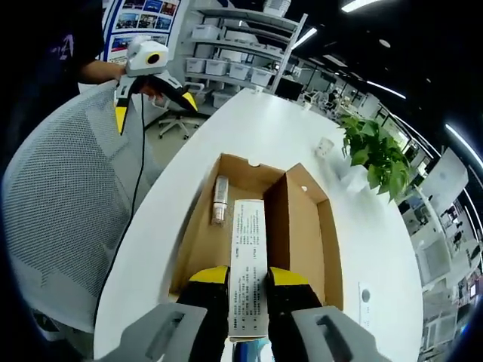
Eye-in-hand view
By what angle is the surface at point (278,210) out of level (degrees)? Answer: 81°
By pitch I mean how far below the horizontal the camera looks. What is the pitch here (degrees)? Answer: 43°
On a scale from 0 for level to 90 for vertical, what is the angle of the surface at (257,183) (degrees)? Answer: 89°
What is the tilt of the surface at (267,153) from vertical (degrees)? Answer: 90°
